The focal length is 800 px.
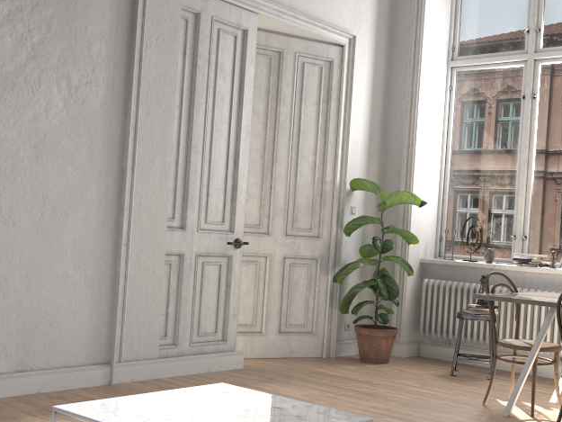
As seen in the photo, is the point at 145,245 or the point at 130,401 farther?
the point at 145,245

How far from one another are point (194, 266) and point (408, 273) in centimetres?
205

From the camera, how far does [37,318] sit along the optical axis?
16.6 feet

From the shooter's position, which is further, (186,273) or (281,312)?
(281,312)

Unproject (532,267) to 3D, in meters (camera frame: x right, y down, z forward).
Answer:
(2.19, 0.49, 6.78)

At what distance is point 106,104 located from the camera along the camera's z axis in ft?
17.7

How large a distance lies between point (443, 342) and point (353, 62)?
2736mm

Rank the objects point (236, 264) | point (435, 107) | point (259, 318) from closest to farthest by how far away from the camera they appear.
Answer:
1. point (236, 264)
2. point (259, 318)
3. point (435, 107)

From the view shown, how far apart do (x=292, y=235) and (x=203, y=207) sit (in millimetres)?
1185

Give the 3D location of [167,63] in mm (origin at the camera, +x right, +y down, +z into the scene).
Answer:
(-793, -1039, 5759)

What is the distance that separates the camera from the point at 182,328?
234 inches

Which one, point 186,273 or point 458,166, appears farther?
point 458,166

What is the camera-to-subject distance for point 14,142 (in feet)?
16.2

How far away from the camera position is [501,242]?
7.33 meters

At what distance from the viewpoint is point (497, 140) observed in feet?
24.4

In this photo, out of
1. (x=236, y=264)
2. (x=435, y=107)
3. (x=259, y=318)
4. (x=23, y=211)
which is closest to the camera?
(x=23, y=211)

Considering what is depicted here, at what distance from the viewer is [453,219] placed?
770cm

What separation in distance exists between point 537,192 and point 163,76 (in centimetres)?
354

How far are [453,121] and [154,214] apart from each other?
344 centimetres

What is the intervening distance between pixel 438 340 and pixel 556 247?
4.64 feet

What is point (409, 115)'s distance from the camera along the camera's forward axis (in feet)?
24.6

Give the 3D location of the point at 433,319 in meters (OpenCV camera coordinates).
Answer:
(1.42, 1.01, 7.29)

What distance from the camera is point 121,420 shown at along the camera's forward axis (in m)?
2.83
